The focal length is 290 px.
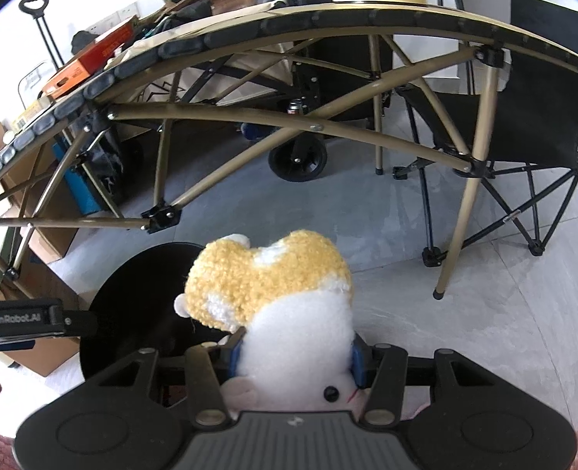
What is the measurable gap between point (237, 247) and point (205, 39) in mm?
123

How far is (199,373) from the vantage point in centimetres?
7.4

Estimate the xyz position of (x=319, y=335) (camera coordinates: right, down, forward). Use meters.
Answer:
(0.012, 0.038, 0.104)

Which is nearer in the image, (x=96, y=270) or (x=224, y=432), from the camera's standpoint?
(x=224, y=432)

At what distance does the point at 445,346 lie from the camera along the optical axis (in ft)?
1.462

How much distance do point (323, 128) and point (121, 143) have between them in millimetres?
744

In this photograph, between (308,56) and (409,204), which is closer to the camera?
(308,56)

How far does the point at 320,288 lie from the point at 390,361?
1.93 inches

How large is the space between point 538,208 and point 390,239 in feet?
1.700

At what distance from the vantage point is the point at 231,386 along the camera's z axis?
0.275ft

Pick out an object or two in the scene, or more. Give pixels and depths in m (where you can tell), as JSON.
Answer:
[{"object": "bin", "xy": [141, 291], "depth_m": 0.371}, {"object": "black eye", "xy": [330, 393], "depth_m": 0.087}, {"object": "black folding chair", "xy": [544, 113]}]

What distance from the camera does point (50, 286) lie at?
57.5 cm

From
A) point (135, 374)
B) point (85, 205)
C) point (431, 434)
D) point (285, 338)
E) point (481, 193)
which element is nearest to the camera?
point (431, 434)

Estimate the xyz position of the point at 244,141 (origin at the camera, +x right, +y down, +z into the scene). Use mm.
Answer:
(-180, -376, 1105)

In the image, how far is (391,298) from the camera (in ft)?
1.763

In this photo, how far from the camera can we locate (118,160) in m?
0.759

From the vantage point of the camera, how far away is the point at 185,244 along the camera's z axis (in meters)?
0.339

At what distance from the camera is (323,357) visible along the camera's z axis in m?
0.097
